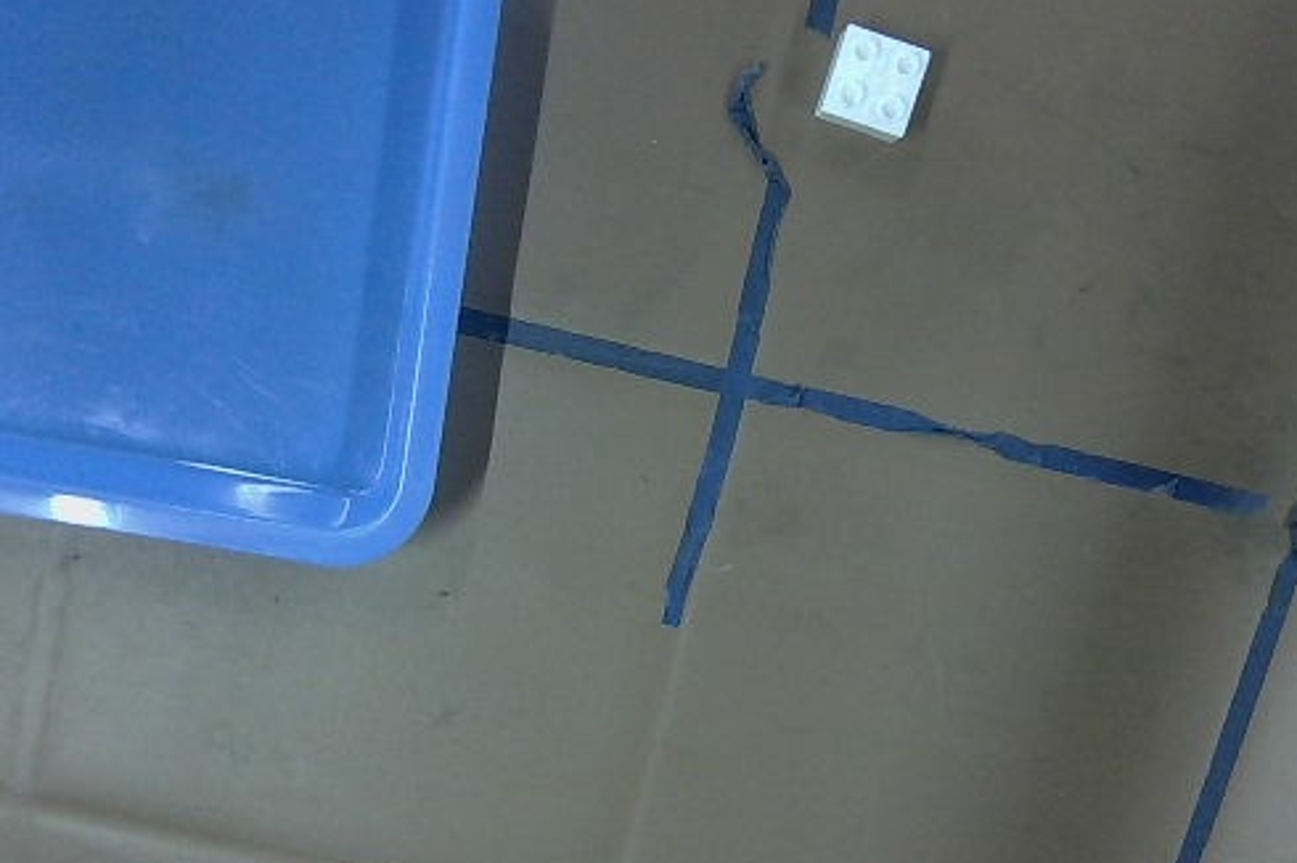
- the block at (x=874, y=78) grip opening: 3.3 centimetres
